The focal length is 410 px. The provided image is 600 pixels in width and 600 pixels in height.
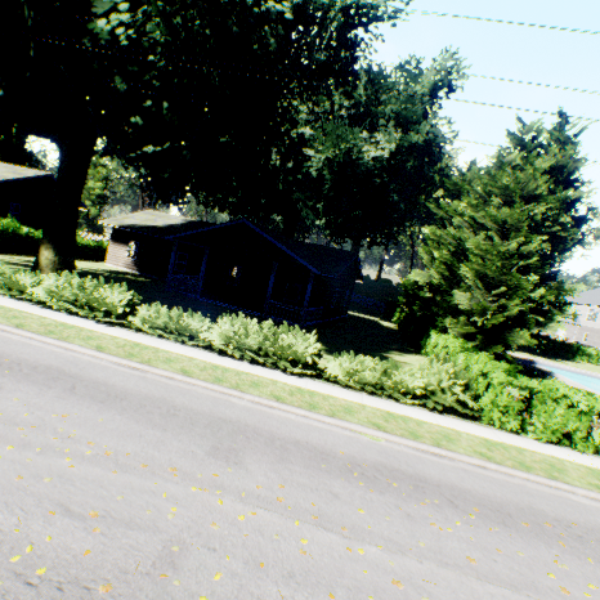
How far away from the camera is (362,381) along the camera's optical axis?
13762 millimetres

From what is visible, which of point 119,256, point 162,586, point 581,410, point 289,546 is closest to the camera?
point 162,586

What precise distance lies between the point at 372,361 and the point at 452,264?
614 inches

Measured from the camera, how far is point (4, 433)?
20.9 ft

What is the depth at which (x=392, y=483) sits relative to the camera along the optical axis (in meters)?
8.03

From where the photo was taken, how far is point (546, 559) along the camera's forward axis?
677cm

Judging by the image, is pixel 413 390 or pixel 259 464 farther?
pixel 413 390

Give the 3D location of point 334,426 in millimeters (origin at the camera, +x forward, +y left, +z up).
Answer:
(10285, -818, -3129)

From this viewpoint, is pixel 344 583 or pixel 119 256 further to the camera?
pixel 119 256

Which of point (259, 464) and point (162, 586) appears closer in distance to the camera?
point (162, 586)

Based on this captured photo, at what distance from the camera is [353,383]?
546 inches

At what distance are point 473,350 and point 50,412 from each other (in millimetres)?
16710

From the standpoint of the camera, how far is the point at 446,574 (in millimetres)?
5747

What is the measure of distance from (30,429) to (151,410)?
2.36 metres

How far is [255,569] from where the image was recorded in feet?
16.2

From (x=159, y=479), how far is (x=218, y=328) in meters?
8.66

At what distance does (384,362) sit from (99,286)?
11.2 meters

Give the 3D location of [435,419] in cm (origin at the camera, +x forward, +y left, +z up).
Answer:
(1266, -405, -357)

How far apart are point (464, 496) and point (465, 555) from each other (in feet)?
6.83

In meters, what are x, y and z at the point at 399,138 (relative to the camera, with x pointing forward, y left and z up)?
(38.28, -9.08, 14.90)

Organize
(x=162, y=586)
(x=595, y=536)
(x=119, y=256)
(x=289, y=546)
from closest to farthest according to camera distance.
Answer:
(x=162, y=586) < (x=289, y=546) < (x=595, y=536) < (x=119, y=256)

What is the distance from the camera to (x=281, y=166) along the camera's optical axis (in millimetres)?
39669

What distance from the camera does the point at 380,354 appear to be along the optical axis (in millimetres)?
22505
